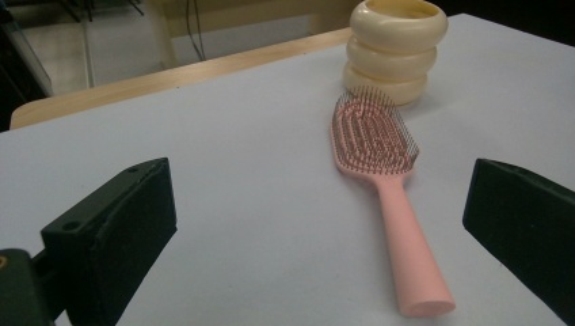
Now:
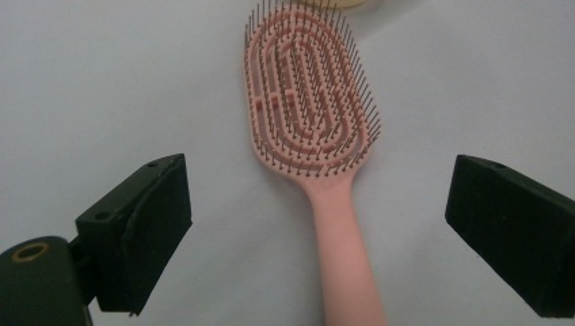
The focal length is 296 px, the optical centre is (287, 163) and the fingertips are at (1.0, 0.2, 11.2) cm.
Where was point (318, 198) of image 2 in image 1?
[381, 183]
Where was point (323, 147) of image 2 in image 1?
[382, 164]
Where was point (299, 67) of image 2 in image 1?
[366, 127]
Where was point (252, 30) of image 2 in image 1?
[338, 108]
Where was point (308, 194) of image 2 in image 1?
[374, 183]
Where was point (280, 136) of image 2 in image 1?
[354, 157]
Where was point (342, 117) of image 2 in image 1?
[393, 151]
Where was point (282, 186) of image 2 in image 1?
[355, 188]
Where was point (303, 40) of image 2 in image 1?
[368, 115]
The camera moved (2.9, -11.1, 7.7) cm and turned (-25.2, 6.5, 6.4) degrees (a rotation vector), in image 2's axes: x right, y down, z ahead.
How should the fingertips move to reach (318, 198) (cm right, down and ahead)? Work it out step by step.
Same point in image 1: (381, 183)
Lens distortion: small
With the camera's turn undone = (381, 183) rotated by (25.2, -6.5, -6.4) degrees = (345, 39)
Disparity in y = 39 - 198 = -159 px
Pixels from centre = 39 - 163 = -124 px
Depth = (focal length · move down - pixels from centre · move ahead) / disparity = (296 · (-11.1) - (-124) · 7.7) / (-159) = (-3285.6 - (-954.8)) / (-159) = -2330.8 / (-159) = 14.7 cm
Right of the camera = (x - centre x) · depth / focal length = (318 - 287) · 14.7 / 296 = 1.5 cm
Down from the camera = (y - centre y) · depth / focal length = (198 - 163) · 14.7 / 296 = 1.7 cm
Offset = (right, down, depth) - fingertips = (1.5, 1.7, 14.7) - (1.0, 0.2, 11.2) = (0.5, 1.5, 3.5) cm
Between the fingers? no
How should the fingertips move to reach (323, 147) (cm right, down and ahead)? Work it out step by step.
Same point in image 1: (382, 164)
Lens distortion: small
With the camera's turn undone = (382, 164) rotated by (25.2, -6.5, -6.4) degrees = (346, 17)
Disparity in y = 17 - 147 = -130 px
Pixels from centre = 17 - 163 = -146 px
Depth = (focal length · move down - pixels from centre · move ahead) / disparity = (296 · (-11.1) - (-146) · 7.7) / (-130) = (-3285.6 - (-1124.2)) / (-130) = -2161.4 / (-130) = 16.6 cm
Right of the camera = (x - centre x) · depth / focal length = (323 - 287) · 16.6 / 296 = 2.0 cm
Down from the camera = (y - centre y) · depth / focal length = (147 - 163) · 16.6 / 296 = -0.9 cm
Offset = (right, down, depth) - fingertips = (2.0, -0.9, 16.6) - (1.0, 0.2, 11.2) = (1.0, -1.1, 5.4) cm
Between the fingers? no
